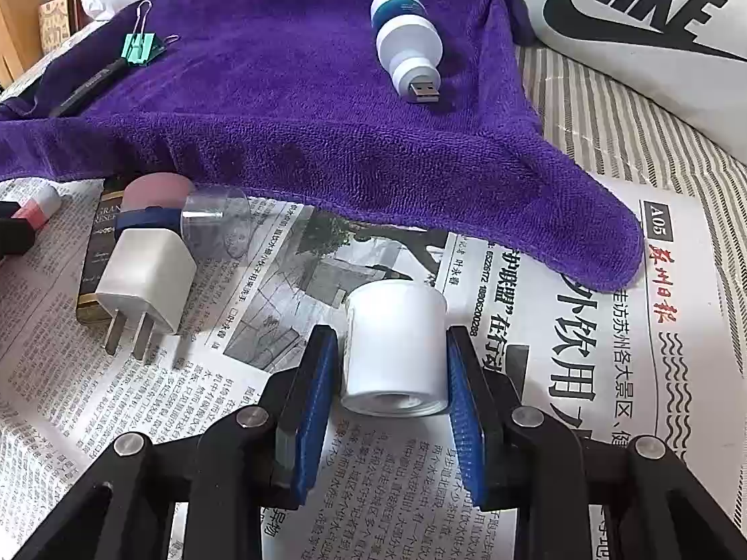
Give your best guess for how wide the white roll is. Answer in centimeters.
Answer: 2.7 cm wide.
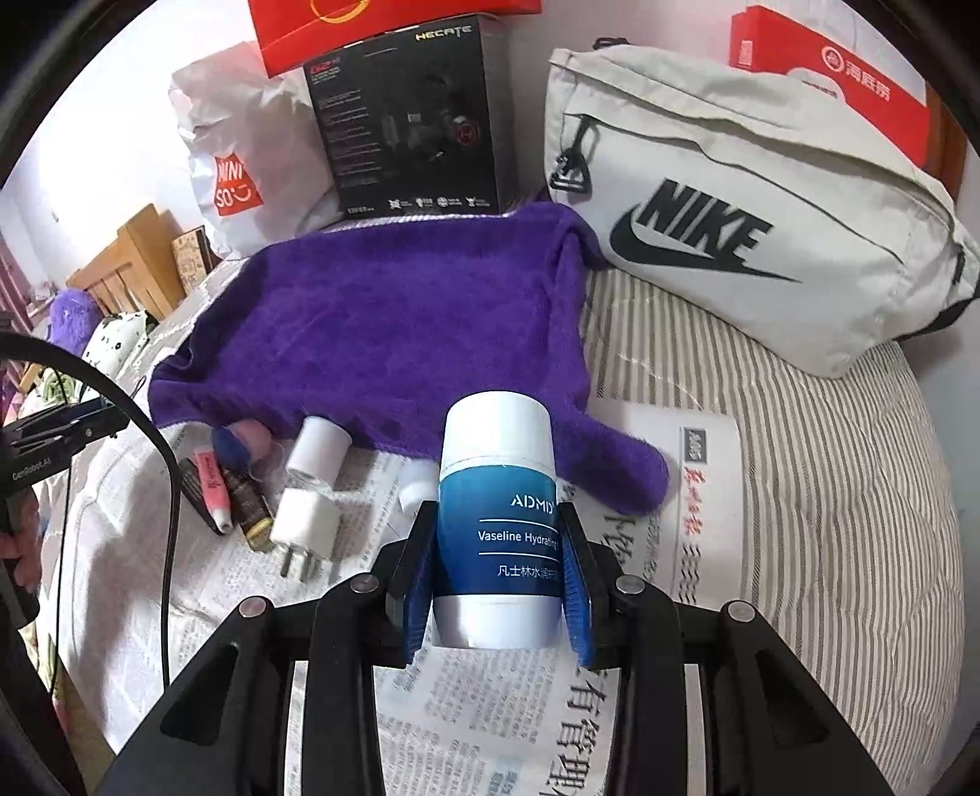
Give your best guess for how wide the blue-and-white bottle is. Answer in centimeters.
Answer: 3.2 cm wide.
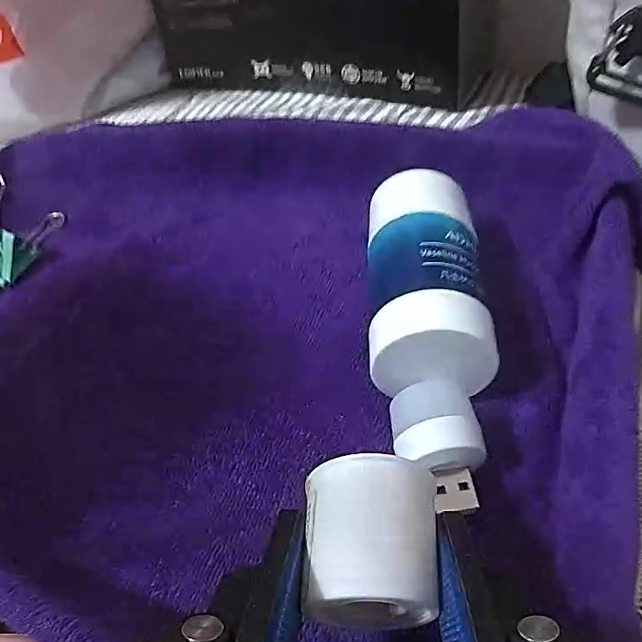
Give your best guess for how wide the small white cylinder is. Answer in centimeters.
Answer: 2.6 cm wide.
